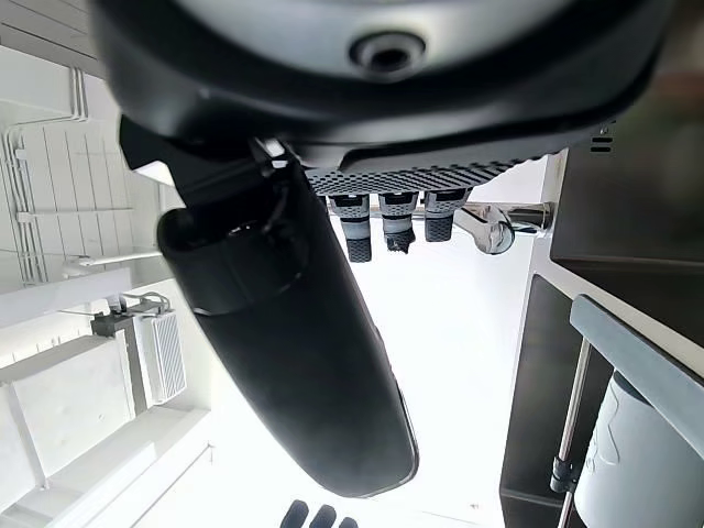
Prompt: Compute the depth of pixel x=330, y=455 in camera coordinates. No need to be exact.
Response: About 8 centimetres from the camera.

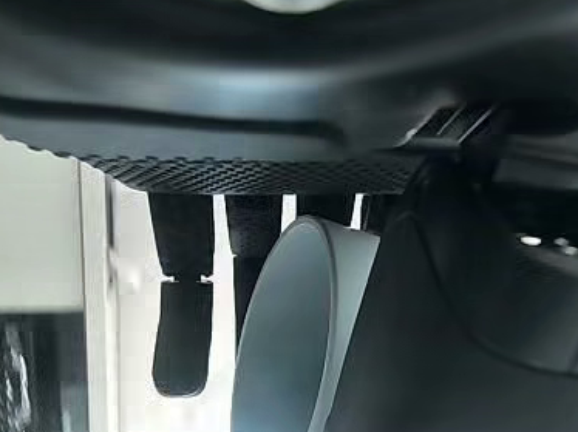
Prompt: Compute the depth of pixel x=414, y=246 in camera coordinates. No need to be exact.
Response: About 6 centimetres from the camera.

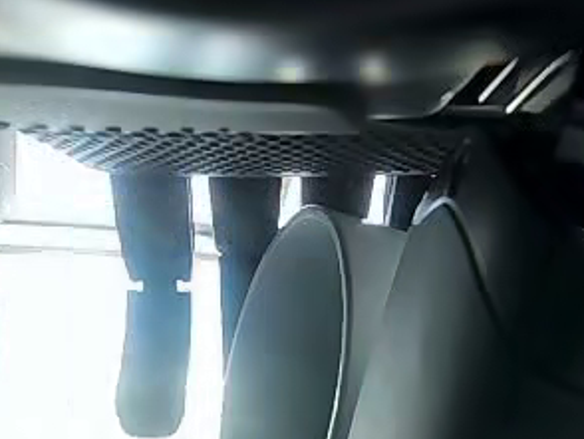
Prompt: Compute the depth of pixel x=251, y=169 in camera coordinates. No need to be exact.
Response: About 11 centimetres from the camera.

